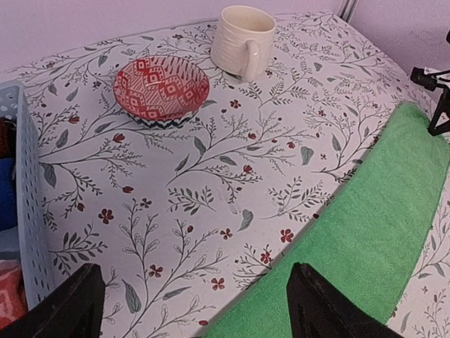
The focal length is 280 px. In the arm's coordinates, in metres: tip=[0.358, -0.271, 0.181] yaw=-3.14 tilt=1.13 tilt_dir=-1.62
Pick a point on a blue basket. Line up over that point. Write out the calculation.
Blue basket: at (12, 99)
Going straight down, the gripper lands at: (176, 310)
Offset right in the picture ≈ -0.209 m
Offset up in the picture ≈ 0.195 m
Picture right, in the arm's axes = (cos(yaw), sin(yaw)) = (cos(-3.14), sin(-3.14)) = (-1.000, -0.002)
Picture up, in the arm's axes = (-sin(yaw), cos(yaw)) = (0.002, -1.000)
Move = offset right × picture right + offset up × picture up = -0.209 × (-1.000, -0.002) + 0.195 × (0.002, -1.000) = (0.209, -0.195) m
Goal = tip + move = (0.358, -0.271) + (0.209, -0.195) = (0.567, -0.466) m
Length of the move = √(0.209² + (-0.195)²) = 0.286 m
Lined up to begin with (within 0.02 m)? 0.286 ≥ 0.02, so no
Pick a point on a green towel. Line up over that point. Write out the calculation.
Green towel: at (365, 244)
Going straight down, the gripper lands at: (176, 310)
Offset right in the picture ≈ 0.222 m
Offset up in the picture ≈ 0.058 m
Picture right, in the arm's axes = (cos(yaw), sin(yaw)) = (cos(-3.14), sin(-3.14)) = (-1.000, -0.002)
Picture up, in the arm's axes = (-sin(yaw), cos(yaw)) = (0.002, -1.000)
Move = offset right × picture right + offset up × picture up = 0.222 × (-1.000, -0.002) + 0.058 × (0.002, -1.000) = (-0.222, -0.058) m
Goal = tip + move = (0.358, -0.271) + (-0.222, -0.058) = (0.136, -0.329) m
Length of the move = √((-0.222)² + (-0.058)²) = 0.229 m
Lined up to begin with (within 0.02 m)? 0.229 ≥ 0.02, so no
